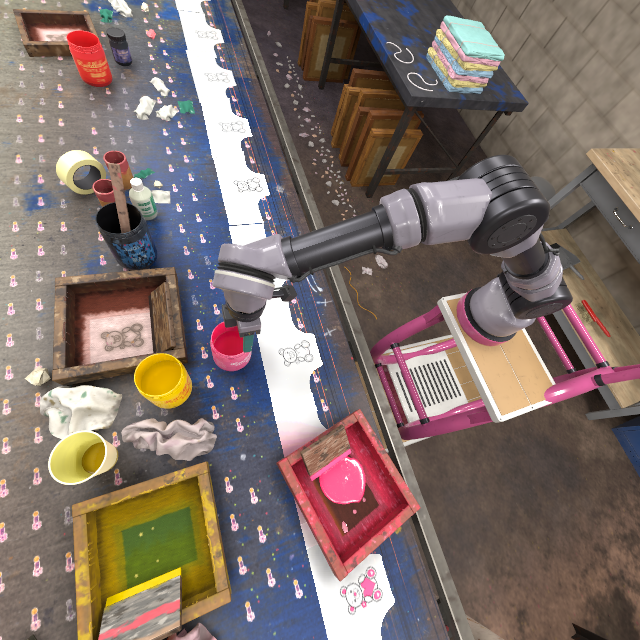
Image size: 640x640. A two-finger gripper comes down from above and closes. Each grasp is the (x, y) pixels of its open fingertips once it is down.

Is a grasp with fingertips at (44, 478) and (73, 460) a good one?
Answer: Yes

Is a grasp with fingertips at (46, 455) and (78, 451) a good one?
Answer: Yes

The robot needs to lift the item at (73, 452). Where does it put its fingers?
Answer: [[97, 431], [100, 472]]

